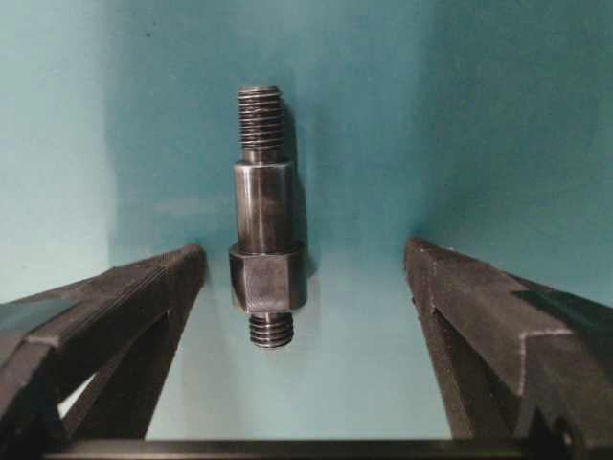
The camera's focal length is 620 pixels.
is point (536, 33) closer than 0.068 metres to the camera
No
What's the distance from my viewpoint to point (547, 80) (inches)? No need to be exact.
About 6 inches
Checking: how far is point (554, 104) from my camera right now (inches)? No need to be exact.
About 6 inches
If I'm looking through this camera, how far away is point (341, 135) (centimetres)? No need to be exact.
About 15 centimetres
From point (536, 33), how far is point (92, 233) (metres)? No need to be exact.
About 0.12 metres
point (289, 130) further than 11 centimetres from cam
Yes
